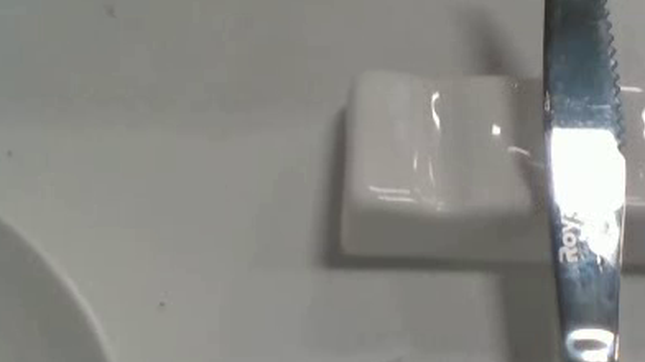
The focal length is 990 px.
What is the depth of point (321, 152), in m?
0.250
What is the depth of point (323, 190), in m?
0.245
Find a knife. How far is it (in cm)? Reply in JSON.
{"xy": [583, 106], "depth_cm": 19.2}
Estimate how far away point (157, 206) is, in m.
0.241
